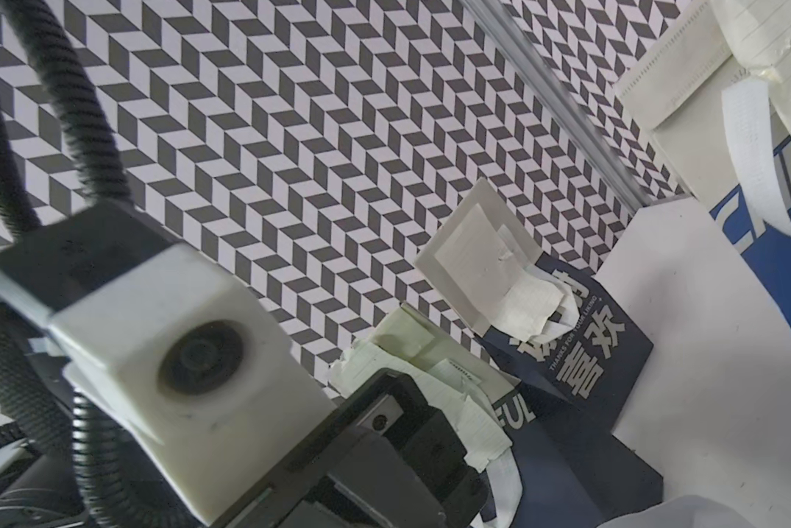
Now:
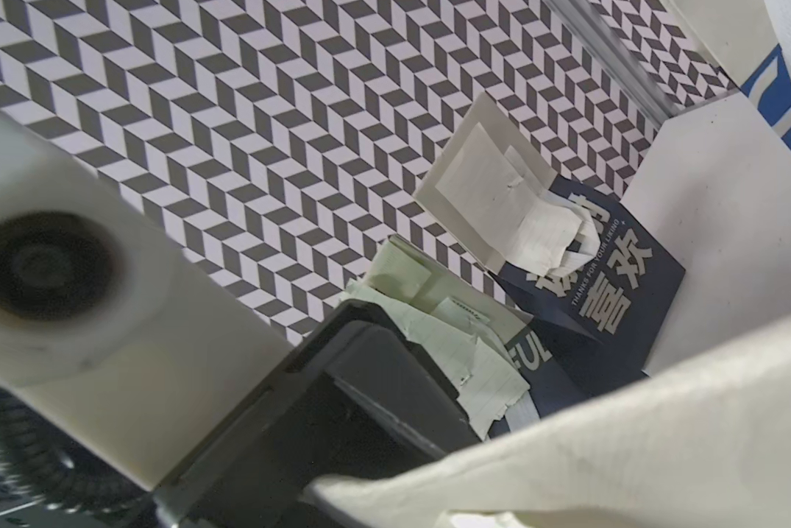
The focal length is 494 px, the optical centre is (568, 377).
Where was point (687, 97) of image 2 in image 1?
[659, 191]
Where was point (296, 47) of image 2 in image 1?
[305, 114]
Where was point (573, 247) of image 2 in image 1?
[554, 318]
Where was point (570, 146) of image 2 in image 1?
[552, 222]
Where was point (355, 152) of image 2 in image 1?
[349, 211]
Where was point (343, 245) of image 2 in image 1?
[329, 295]
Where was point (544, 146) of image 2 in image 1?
[527, 220]
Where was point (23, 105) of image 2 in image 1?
[30, 141]
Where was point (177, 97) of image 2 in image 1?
[185, 147]
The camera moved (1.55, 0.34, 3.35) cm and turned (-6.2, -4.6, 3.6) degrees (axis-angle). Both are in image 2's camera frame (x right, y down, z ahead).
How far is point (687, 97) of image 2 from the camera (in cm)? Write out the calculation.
In image 1: (659, 191)
Lens distortion: small, but non-square pixels can throw off triangulation
Depth by eye ~ 73.7 cm
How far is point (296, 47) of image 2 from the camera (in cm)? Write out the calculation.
In image 1: (305, 114)
Lens distortion: small, but non-square pixels can throw off triangulation
Depth by eye ~ 56.5 cm
